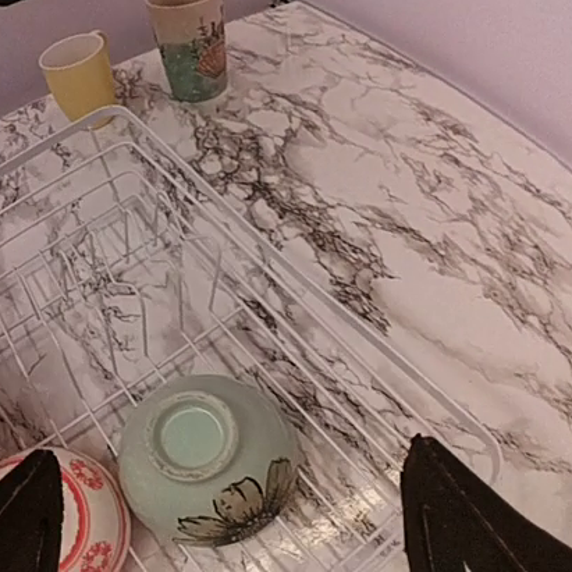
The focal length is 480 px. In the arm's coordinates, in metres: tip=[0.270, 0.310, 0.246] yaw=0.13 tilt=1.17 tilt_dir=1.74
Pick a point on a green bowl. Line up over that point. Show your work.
Green bowl: at (209, 459)
Going straight down, the gripper lands at: (259, 545)
Error right in the picture ≈ -0.024 m
Error up in the picture ≈ 0.043 m
Picture right, in the arm's axes = (cos(yaw), sin(yaw)) = (cos(0.13), sin(0.13)) = (0.992, 0.130)
Picture up, in the arm's axes = (-sin(yaw), cos(yaw)) = (-0.130, 0.992)
Move = error right × picture right + error up × picture up = -0.024 × (0.992, 0.130) + 0.043 × (-0.130, 0.992) = (-0.029, 0.040) m
Target = tip + move = (0.270, 0.310) + (-0.029, 0.040) = (0.241, 0.350) m
Distance to move = √((-0.029)² + 0.040²) = 0.049 m
Lined up before moving (within 0.02 m)? 0.049 ≥ 0.02, so no
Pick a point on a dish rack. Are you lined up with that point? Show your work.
Dish rack: at (98, 276)
Going straight down, the gripper lands at: (259, 545)
Error right in the picture ≈ -0.138 m
Error up in the picture ≈ 0.233 m
Picture right, in the arm's axes = (cos(yaw), sin(yaw)) = (cos(0.13), sin(0.13)) = (0.992, 0.130)
Picture up, in the arm's axes = (-sin(yaw), cos(yaw)) = (-0.130, 0.992)
Move = error right × picture right + error up × picture up = -0.138 × (0.992, 0.130) + 0.233 × (-0.130, 0.992) = (-0.167, 0.213) m
Target = tip + move = (0.270, 0.310) + (-0.167, 0.213) = (0.103, 0.523) m
Distance to move = √((-0.167)² + 0.213²) = 0.271 m
Lined up (within 0.02 m)? 0.271 ≥ 0.02, so no
